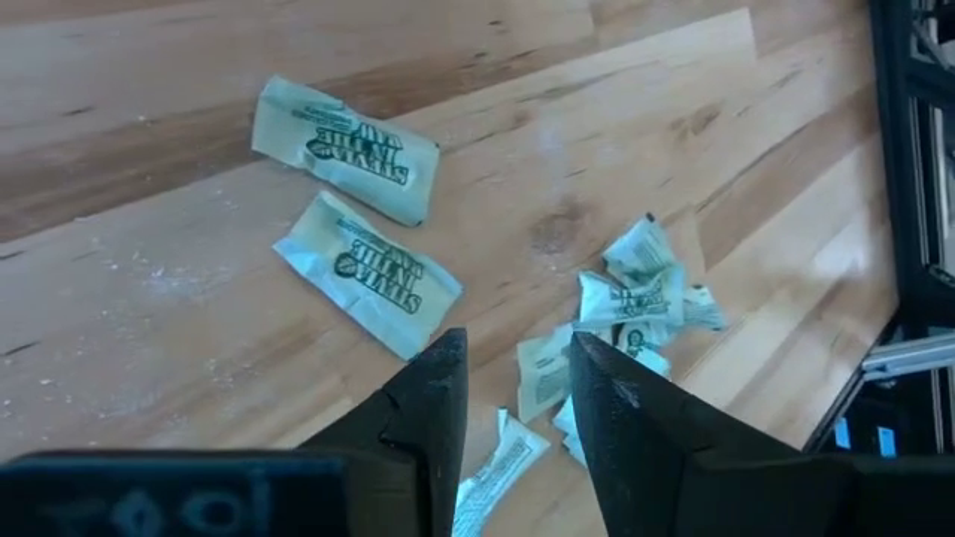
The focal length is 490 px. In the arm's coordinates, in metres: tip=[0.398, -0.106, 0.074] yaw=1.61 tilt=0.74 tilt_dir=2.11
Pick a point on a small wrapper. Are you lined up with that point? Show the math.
Small wrapper: pixel (382, 282)
Spot straight below the gripper: (387, 327)
Error right in the picture ~ -0.002 m
Error up in the picture ~ 0.016 m
Picture right, in the arm's axes = (cos(yaw), sin(yaw)) = (cos(1.61), sin(1.61)) = (-0.039, 0.999)
Picture up, in the arm's axes = (-sin(yaw), cos(yaw)) = (-0.999, -0.039)
Move = error right * picture right + error up * picture up = -0.002 * (-0.039, 0.999) + 0.016 * (-0.999, -0.039) = (-0.016, -0.003) m
New position = tip + move = (0.398, -0.106) + (-0.016, -0.003) = (0.382, -0.109) m
Distance to move = sqrt((-0.016)**2 + (-0.003)**2) = 0.016 m
Lined up (within 0.02 m)? 0.016 < 0.02, so yes
